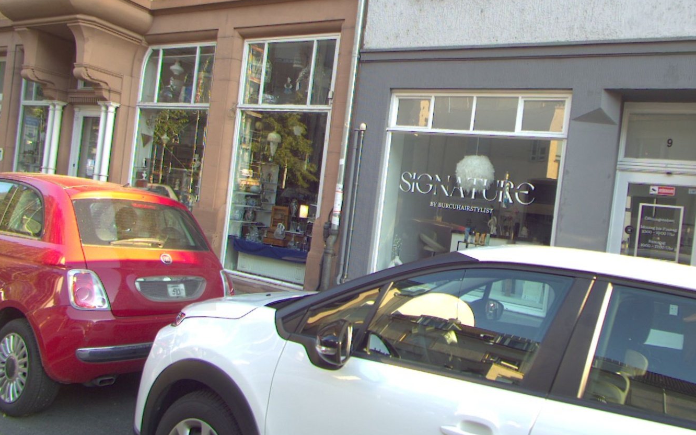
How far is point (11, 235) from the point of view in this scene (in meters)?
3.86

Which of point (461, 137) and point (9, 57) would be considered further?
point (9, 57)

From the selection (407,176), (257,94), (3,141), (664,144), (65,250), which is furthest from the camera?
(3,141)

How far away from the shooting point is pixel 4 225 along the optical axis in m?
3.91

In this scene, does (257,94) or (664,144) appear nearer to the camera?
(664,144)

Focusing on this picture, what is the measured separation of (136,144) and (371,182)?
17.3 feet

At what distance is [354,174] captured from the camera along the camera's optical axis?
23.3 feet

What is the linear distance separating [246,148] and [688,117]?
647cm

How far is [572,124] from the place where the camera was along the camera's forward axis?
5.57m

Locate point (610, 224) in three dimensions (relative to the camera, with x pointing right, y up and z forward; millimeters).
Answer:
(2978, -78, 5603)

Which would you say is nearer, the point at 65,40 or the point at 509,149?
the point at 509,149

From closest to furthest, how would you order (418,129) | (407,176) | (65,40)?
1. (418,129)
2. (407,176)
3. (65,40)

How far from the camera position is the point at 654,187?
5.59 m

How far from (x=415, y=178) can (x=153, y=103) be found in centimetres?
593

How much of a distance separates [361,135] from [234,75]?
274 centimetres

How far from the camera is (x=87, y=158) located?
11078mm

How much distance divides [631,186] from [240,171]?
596cm

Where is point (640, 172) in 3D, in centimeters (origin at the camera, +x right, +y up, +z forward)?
(338, 51, 566)

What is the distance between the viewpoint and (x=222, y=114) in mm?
8580

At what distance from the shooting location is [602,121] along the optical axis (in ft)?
18.0

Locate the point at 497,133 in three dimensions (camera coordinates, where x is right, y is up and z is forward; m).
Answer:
(1.82, 0.98, 6.13)

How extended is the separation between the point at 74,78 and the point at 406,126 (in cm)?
739

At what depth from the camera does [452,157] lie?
933 cm
